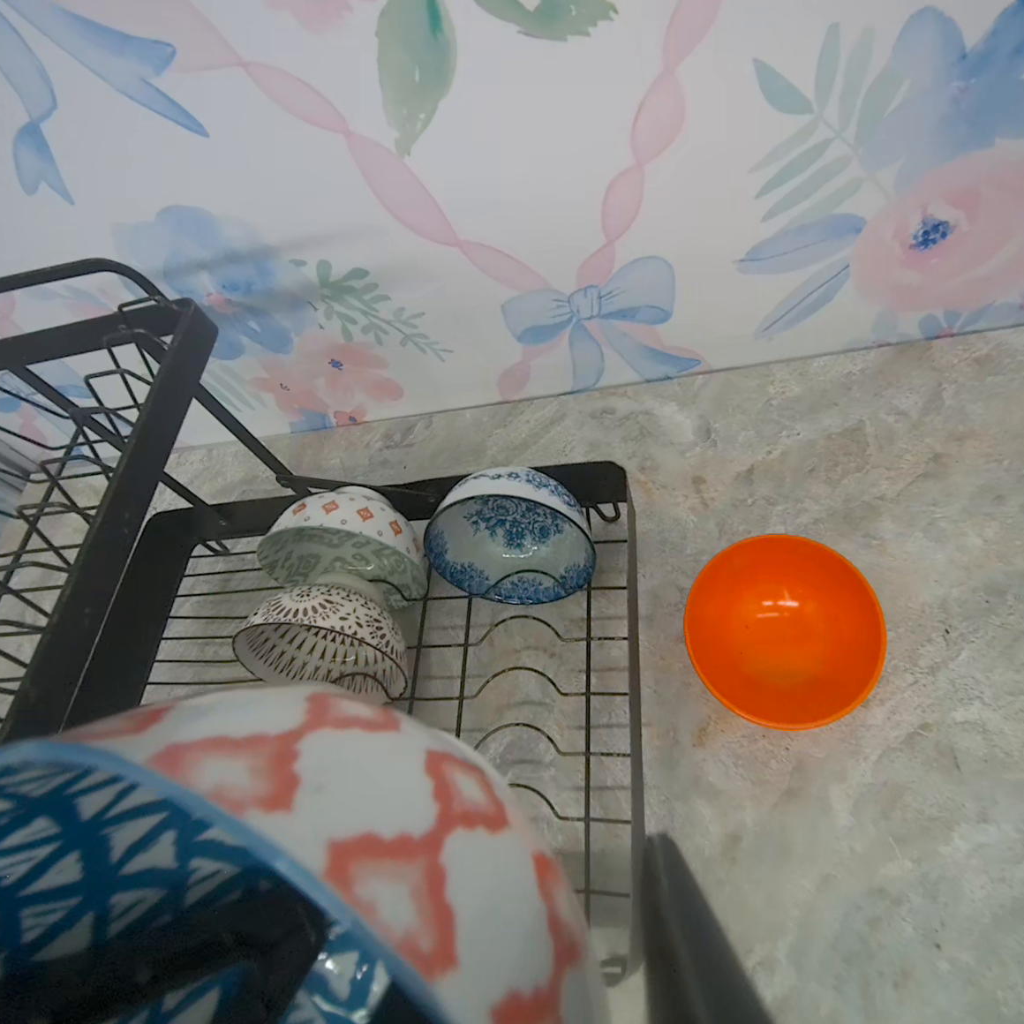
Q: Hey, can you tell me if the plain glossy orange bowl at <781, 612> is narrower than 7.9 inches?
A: yep
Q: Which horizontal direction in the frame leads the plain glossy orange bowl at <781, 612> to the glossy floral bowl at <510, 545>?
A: left
